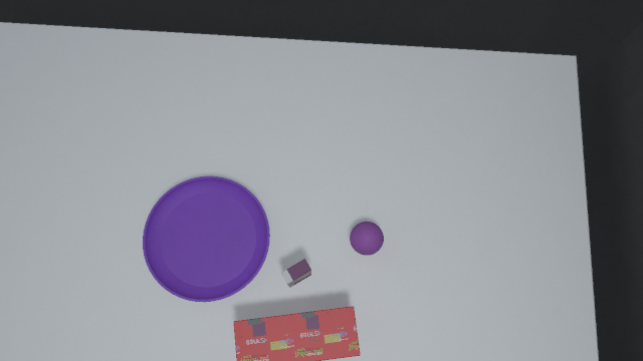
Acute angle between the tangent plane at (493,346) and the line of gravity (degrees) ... 90°
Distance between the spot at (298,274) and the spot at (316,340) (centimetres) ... 7 centimetres
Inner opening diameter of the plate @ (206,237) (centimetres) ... 14 centimetres
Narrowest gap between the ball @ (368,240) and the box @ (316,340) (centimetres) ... 6 centimetres
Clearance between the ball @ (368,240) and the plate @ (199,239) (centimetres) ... 9 centimetres
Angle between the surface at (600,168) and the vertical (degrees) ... 0°
